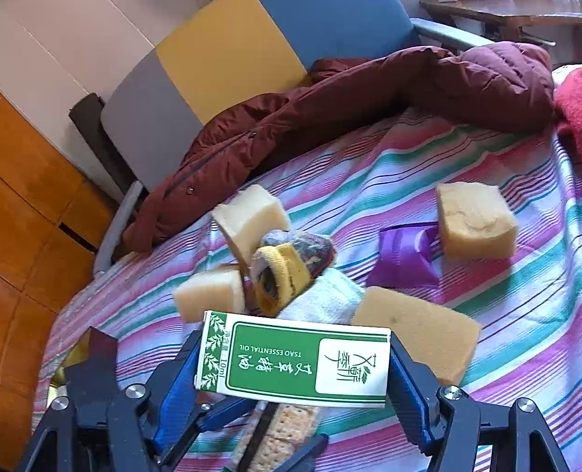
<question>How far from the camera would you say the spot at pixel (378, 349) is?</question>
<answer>approximately 3.5 in</answer>
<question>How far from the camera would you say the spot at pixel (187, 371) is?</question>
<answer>approximately 3.3 in</answer>
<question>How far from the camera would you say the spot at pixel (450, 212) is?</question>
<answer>approximately 7.0 in</answer>
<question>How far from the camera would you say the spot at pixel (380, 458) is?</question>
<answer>approximately 5.2 in</answer>
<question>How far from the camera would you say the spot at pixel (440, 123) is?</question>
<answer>approximately 11.3 in</answer>
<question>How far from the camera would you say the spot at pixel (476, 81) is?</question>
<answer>approximately 7.7 in</answer>
